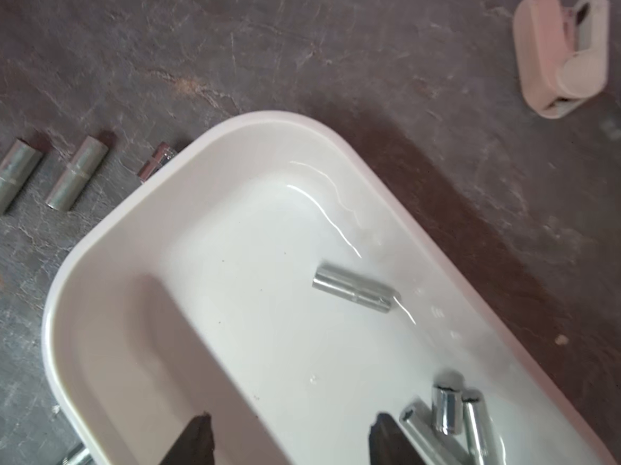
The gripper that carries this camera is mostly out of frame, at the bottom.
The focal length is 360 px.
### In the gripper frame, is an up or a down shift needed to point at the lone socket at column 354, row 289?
down

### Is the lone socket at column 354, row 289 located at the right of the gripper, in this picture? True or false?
True

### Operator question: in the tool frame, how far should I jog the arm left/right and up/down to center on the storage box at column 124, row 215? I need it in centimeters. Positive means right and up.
(-7.4, 2.3)

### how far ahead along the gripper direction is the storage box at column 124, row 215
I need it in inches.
3.4

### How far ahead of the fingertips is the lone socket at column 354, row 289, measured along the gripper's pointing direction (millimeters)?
113

